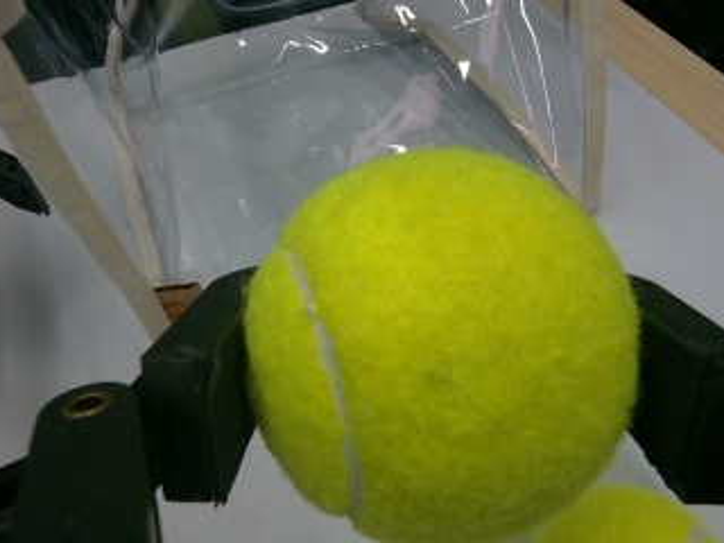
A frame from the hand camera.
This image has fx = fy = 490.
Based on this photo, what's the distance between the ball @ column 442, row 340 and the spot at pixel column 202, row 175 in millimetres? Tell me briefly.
286 millimetres
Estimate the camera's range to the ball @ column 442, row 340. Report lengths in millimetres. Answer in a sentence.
It's roughly 60 millimetres from the lens.
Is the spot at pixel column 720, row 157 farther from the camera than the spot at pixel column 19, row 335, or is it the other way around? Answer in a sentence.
The spot at pixel column 720, row 157 is the more distant one.
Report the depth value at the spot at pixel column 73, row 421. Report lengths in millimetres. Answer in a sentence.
It's 62 millimetres away.
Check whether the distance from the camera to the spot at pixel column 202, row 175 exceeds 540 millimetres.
no
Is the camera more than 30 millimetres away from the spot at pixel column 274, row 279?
yes
